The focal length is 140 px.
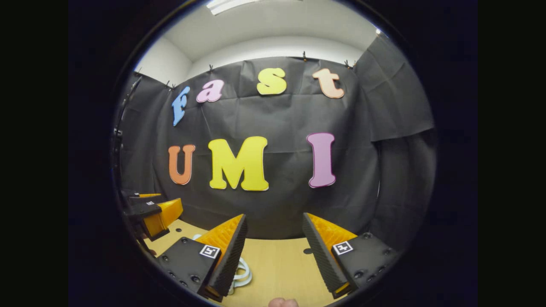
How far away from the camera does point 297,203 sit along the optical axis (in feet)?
2.538

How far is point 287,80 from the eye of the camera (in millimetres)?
798

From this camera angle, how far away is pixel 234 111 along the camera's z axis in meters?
0.844

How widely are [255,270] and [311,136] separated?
87.4cm

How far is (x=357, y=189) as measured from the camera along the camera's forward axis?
2.577 feet

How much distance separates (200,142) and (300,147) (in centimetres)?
65.1

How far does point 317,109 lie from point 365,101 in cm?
45.5

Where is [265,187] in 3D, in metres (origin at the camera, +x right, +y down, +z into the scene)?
(-0.025, 0.134, 0.789)

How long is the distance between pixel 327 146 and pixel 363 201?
1.643ft

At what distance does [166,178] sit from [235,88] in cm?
98.6

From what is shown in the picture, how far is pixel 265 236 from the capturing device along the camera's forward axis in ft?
2.586

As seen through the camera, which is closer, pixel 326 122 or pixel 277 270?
pixel 277 270

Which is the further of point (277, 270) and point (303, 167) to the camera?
point (303, 167)

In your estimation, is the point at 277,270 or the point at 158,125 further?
the point at 158,125

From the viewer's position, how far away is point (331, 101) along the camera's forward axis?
0.760 metres

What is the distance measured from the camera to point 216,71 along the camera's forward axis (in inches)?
35.09

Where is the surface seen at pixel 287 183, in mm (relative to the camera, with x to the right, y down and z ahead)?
(102, 105, 772)

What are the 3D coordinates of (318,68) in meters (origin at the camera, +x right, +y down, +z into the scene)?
(0.374, -0.858, 0.785)

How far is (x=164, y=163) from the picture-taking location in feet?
3.110

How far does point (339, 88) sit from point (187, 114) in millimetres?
1186

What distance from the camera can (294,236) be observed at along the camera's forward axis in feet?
2.593
